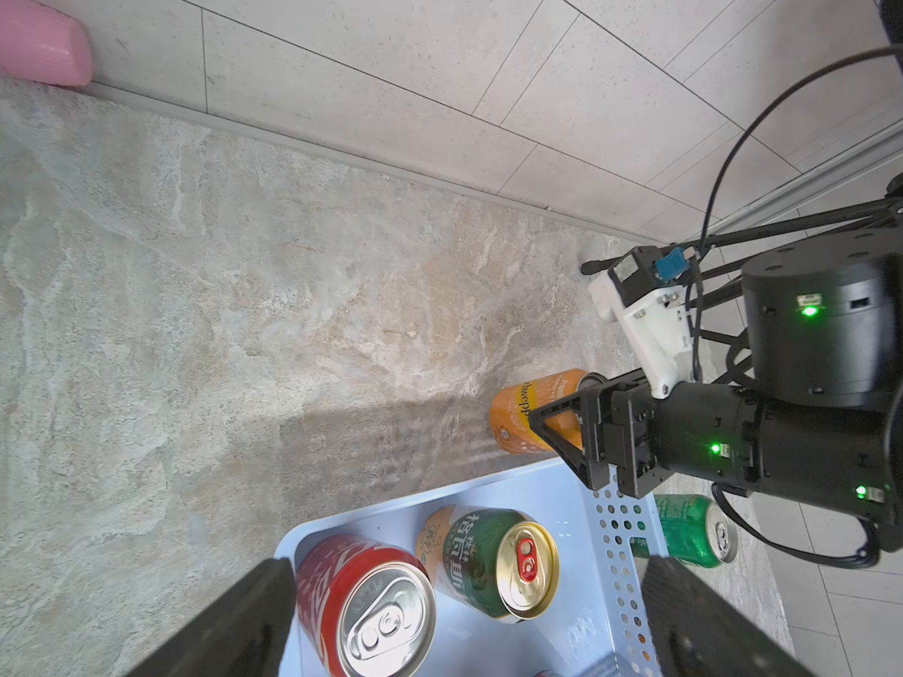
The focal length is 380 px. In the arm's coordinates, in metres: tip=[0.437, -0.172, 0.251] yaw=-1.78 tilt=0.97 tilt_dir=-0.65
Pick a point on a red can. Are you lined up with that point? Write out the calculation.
Red can: at (368, 612)
Spot straight below the gripper: (318, 536)
Error right in the picture ≈ 0.017 m
Error up in the picture ≈ -0.031 m
Picture right, in the arm's axes = (cos(yaw), sin(yaw)) = (cos(-1.78), sin(-1.78)) = (-0.208, -0.978)
Picture up, in the arm's axes = (-sin(yaw), cos(yaw)) = (0.978, -0.208)
Move = error right × picture right + error up × picture up = 0.017 × (-0.208, -0.978) + (-0.031) × (0.978, -0.208) = (-0.034, -0.010) m
Target = tip + move = (0.437, -0.172) + (-0.034, -0.010) = (0.403, -0.182) m
Length of the move = √((-0.034)² + (-0.010)²) = 0.035 m
Lined up (within 0.02 m)? 0.035 ≥ 0.02, so no
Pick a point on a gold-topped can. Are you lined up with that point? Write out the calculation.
Gold-topped can: at (489, 553)
Spot straight below the gripper: (318, 536)
Error right in the picture ≈ 0.092 m
Error up in the picture ≈ -0.010 m
Picture right, in the arm's axes = (cos(yaw), sin(yaw)) = (cos(-1.78), sin(-1.78)) = (-0.208, -0.978)
Picture up, in the arm's axes = (-sin(yaw), cos(yaw)) = (0.978, -0.208)
Move = error right × picture right + error up × picture up = 0.092 × (-0.208, -0.978) + (-0.010) × (0.978, -0.208) = (-0.029, -0.088) m
Target = tip + move = (0.437, -0.172) + (-0.029, -0.088) = (0.408, -0.260) m
Length of the move = √((-0.029)² + (-0.088)²) = 0.093 m
Lined up (within 0.02 m)? 0.093 ≥ 0.02, so no
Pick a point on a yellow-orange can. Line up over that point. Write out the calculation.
Yellow-orange can: at (526, 396)
Spot straight below the gripper: (318, 536)
Error right in the picture ≈ 0.163 m
Error up in the picture ≈ 0.104 m
Picture right, in the arm's axes = (cos(yaw), sin(yaw)) = (cos(-1.78), sin(-1.78)) = (-0.208, -0.978)
Picture up, in the arm's axes = (-sin(yaw), cos(yaw)) = (0.978, -0.208)
Move = error right × picture right + error up × picture up = 0.163 × (-0.208, -0.978) + 0.104 × (0.978, -0.208) = (0.068, -0.181) m
Target = tip + move = (0.437, -0.172) + (0.068, -0.181) = (0.505, -0.353) m
Length of the move = √(0.068² + (-0.181)²) = 0.193 m
Already lined up (within 0.02 m)? 0.193 ≥ 0.02, so no
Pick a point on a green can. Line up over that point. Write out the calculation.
Green can: at (699, 532)
Spot straight below the gripper: (318, 536)
Error right in the picture ≈ 0.337 m
Error up in the picture ≈ -0.004 m
Picture right, in the arm's axes = (cos(yaw), sin(yaw)) = (cos(-1.78), sin(-1.78)) = (-0.208, -0.978)
Picture up, in the arm's axes = (-sin(yaw), cos(yaw)) = (0.978, -0.208)
Move = error right × picture right + error up × picture up = 0.337 × (-0.208, -0.978) + (-0.004) × (0.978, -0.208) = (-0.074, -0.329) m
Target = tip + move = (0.437, -0.172) + (-0.074, -0.329) = (0.363, -0.501) m
Length of the move = √((-0.074)² + (-0.329)²) = 0.337 m
Already lined up (within 0.02 m)? 0.337 ≥ 0.02, so no
